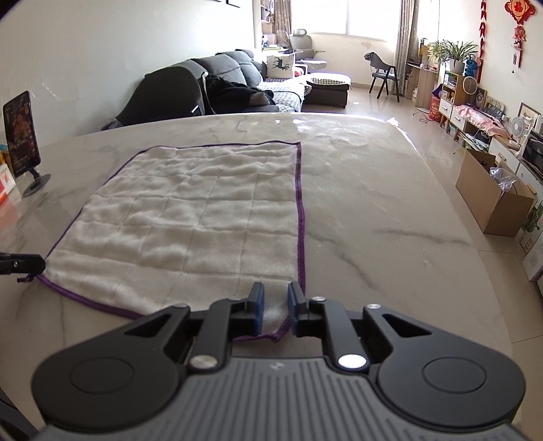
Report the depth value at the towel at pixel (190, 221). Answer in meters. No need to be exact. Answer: Roughly 0.24 meters.
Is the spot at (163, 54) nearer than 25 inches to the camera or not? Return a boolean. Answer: false
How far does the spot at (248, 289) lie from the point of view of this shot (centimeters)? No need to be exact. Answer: The depth is 18 centimeters.
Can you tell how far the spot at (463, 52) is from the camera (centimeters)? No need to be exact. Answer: The camera is 195 centimeters from the spot at (463, 52).
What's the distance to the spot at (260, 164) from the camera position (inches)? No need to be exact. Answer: The spot at (260, 164) sits about 13 inches away.
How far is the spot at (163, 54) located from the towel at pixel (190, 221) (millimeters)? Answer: Close to 1783 millimeters.
